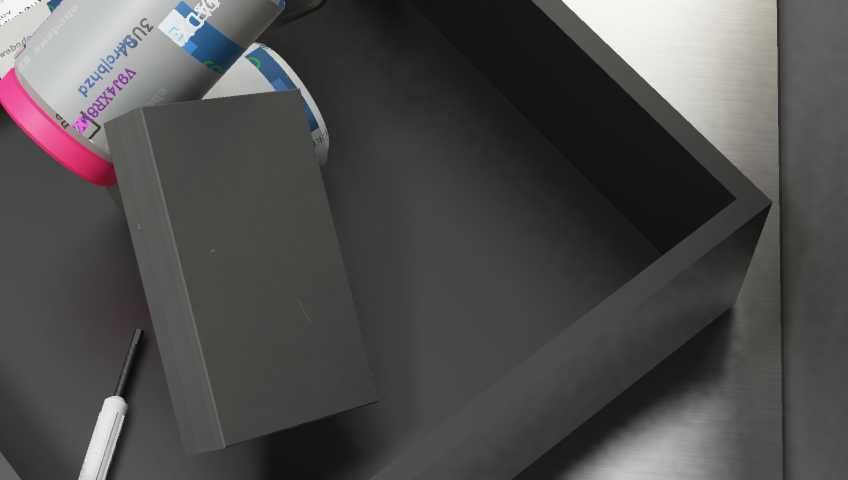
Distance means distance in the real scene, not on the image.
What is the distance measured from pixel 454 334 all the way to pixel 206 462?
0.16m

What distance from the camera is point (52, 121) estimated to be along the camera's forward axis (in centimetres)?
86.7

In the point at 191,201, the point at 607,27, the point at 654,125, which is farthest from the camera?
the point at 607,27

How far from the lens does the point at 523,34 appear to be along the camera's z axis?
98.1cm

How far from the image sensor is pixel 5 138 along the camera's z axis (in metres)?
1.04

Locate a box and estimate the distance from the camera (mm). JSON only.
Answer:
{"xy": [240, 266], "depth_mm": 864}

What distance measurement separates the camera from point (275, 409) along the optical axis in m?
0.86

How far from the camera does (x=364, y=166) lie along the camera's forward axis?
3.384 ft

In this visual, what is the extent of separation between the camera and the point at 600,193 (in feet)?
3.35

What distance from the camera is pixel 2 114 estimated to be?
3.443ft

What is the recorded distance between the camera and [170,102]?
2.881 ft

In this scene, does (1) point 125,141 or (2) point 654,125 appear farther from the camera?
(2) point 654,125

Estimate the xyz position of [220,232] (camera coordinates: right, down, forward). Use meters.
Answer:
(-0.103, -0.004, 0.859)

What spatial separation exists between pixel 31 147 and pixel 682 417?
42.4 centimetres

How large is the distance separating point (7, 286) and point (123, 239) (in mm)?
72

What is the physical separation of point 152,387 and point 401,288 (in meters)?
0.15

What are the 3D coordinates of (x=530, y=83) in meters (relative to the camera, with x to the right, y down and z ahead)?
(0.063, -0.093, 1.013)

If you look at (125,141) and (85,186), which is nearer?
(125,141)
